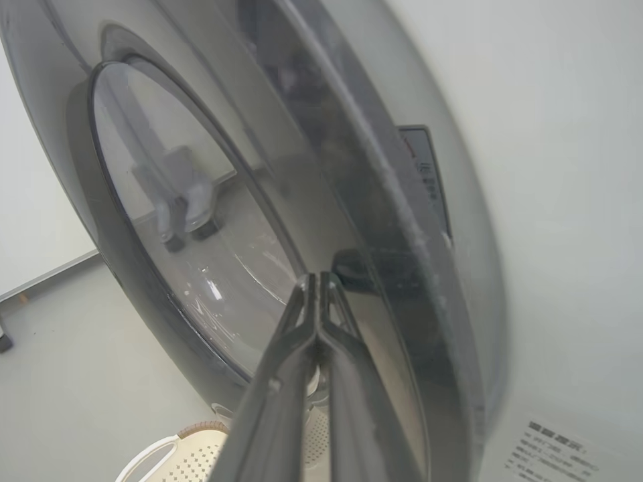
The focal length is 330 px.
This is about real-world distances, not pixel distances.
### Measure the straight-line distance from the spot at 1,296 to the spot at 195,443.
Around 36.8 inches

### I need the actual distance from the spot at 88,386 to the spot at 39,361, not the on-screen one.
Around 8.0 inches

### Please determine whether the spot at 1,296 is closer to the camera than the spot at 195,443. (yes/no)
No

